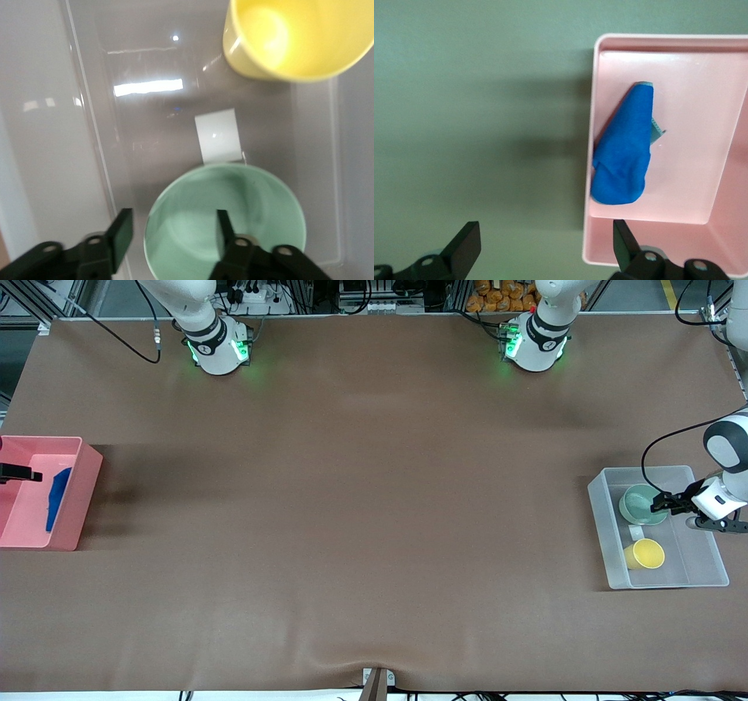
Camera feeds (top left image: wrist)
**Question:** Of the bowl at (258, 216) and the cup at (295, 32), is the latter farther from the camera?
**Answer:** no

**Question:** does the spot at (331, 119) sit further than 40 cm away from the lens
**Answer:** no

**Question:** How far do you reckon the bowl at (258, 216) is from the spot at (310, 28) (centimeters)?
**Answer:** 15.9 cm

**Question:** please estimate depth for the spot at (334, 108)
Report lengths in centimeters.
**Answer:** 20.2 cm

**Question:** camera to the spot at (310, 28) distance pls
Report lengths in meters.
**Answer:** 0.163 m

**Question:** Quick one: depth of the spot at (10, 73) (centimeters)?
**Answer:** 19.2 cm

